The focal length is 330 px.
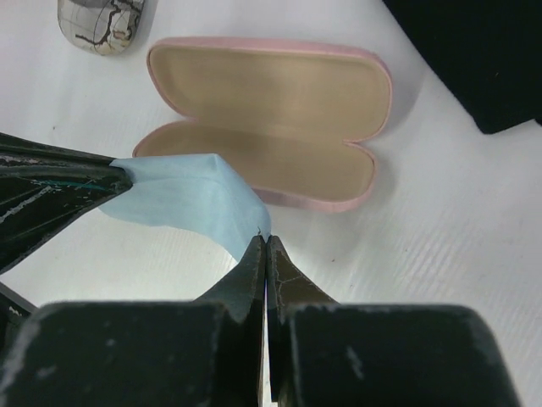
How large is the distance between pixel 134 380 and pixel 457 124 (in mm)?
218

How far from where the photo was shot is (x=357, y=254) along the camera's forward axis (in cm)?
21.9

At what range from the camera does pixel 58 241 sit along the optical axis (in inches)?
12.18

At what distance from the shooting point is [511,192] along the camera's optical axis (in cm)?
18.9

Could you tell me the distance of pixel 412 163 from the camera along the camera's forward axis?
0.206 meters

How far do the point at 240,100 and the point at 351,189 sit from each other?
0.337 feet

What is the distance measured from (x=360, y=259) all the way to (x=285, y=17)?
0.570ft

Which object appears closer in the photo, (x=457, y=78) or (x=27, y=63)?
(x=457, y=78)

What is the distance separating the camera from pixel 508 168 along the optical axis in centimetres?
18.9

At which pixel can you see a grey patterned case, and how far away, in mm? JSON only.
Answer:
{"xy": [106, 20], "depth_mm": 242}

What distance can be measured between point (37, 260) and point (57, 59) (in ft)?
0.627

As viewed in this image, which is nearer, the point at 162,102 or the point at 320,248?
the point at 320,248

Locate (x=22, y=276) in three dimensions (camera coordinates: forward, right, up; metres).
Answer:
(0.328, -0.249, -0.072)

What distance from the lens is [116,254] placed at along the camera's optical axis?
0.287 meters

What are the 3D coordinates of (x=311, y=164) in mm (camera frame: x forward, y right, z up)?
(217, 26, 26)

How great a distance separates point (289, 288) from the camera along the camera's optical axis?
0.087 m

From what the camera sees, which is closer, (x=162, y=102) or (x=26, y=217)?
(x=26, y=217)

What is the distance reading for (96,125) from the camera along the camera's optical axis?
0.287 meters
